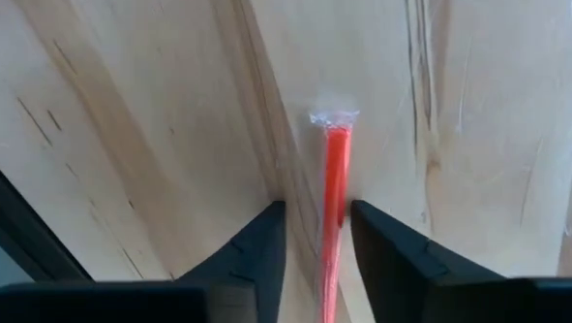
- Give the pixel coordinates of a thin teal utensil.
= No thin teal utensil visible.
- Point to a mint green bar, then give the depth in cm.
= Can't see any mint green bar.
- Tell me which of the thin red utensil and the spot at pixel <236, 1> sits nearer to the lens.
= spot at pixel <236, 1>
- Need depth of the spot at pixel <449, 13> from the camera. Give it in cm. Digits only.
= 7.9
